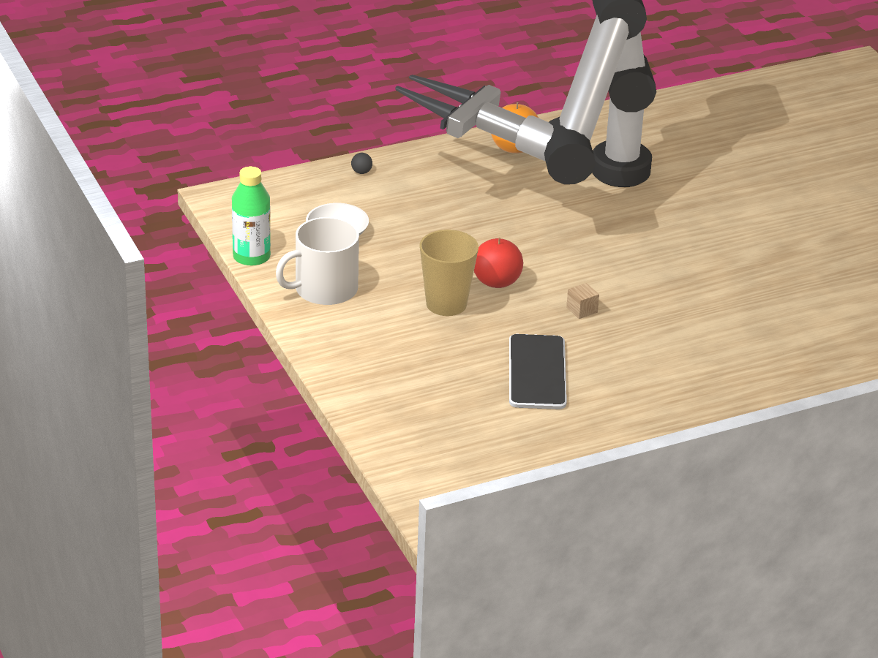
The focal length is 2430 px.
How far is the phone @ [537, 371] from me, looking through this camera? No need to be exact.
roughly 11 feet
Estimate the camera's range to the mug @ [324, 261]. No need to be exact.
roughly 11 feet
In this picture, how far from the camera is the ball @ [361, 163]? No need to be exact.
roughly 12 feet
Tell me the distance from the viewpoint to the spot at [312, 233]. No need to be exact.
roughly 11 feet
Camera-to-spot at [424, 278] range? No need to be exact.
roughly 11 feet
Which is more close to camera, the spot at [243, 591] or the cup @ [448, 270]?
the cup @ [448, 270]
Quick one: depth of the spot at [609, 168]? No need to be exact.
roughly 12 feet
